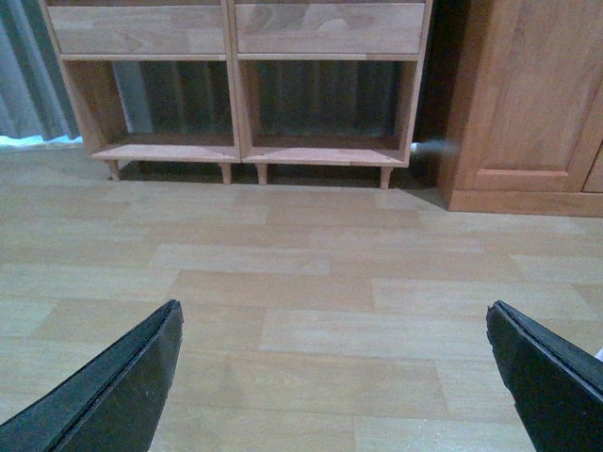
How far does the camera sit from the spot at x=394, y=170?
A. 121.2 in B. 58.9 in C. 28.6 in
B
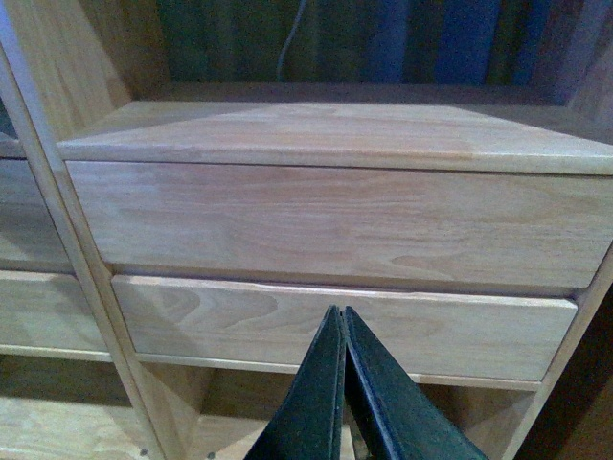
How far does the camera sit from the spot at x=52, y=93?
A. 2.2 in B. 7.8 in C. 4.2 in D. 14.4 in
D
